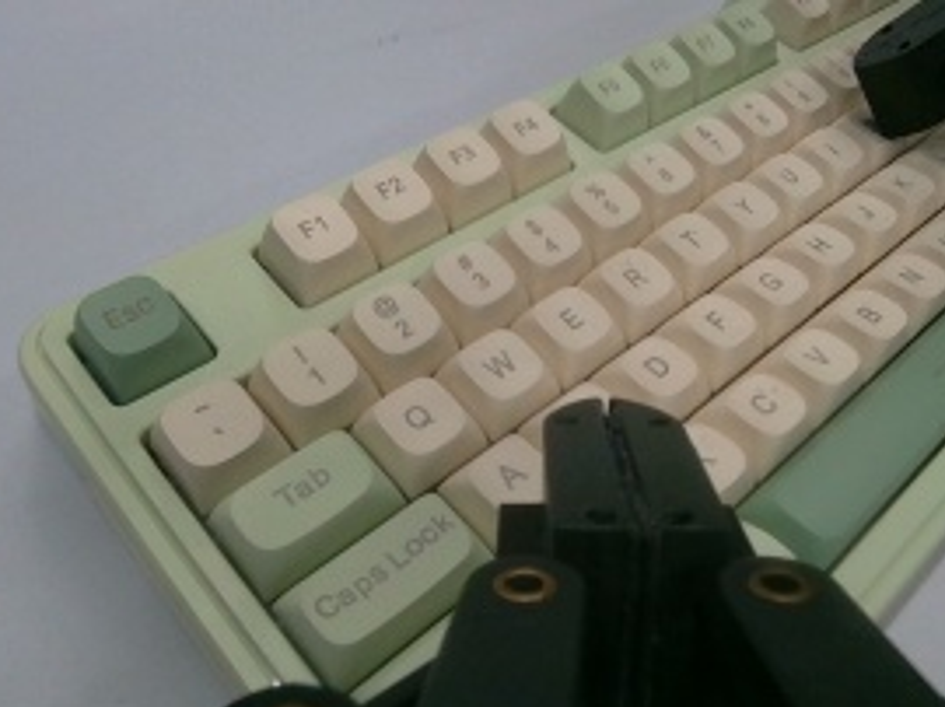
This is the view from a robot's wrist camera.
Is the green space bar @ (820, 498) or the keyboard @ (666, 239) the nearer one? the green space bar
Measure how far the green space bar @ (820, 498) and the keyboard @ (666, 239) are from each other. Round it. 7 cm
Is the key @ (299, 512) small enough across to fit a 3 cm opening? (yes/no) yes
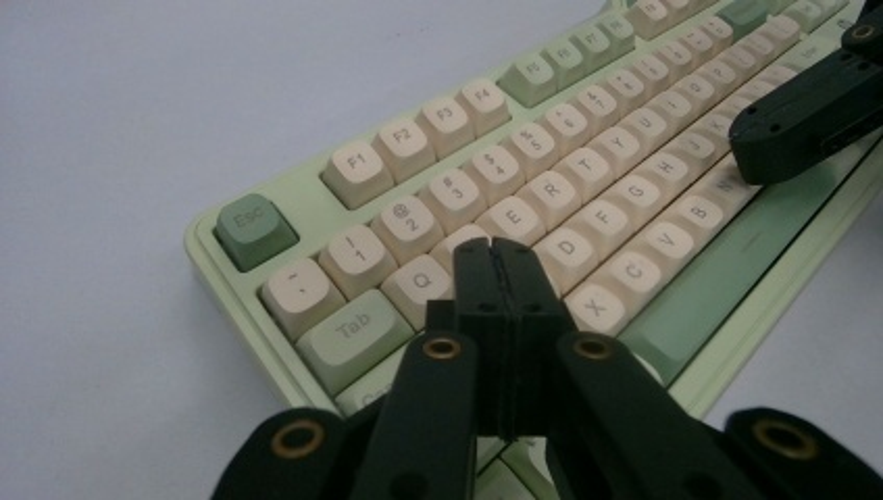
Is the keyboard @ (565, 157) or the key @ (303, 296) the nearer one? the key
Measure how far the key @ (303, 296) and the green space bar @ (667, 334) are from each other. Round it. 10 cm
